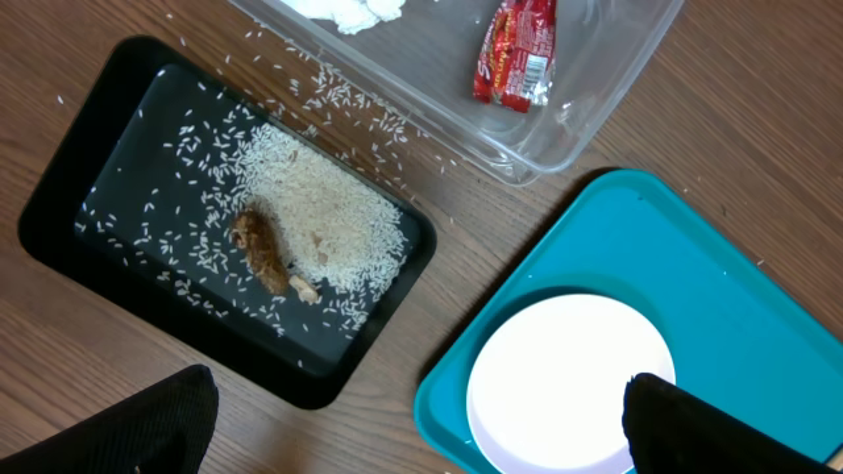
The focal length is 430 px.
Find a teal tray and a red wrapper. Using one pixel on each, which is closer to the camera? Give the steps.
Teal tray: pixel (630, 249), depth ≈ 37.8 cm
Red wrapper: pixel (516, 53), depth ≈ 32.1 cm
Compare the depths: 32.1 < 37.8
Answer: red wrapper
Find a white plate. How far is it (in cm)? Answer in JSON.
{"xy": [560, 360], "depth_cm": 38.7}
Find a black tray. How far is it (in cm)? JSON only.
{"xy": [112, 163], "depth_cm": 34.0}
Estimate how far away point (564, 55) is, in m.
0.348
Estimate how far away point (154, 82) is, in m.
0.331
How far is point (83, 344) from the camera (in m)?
0.361
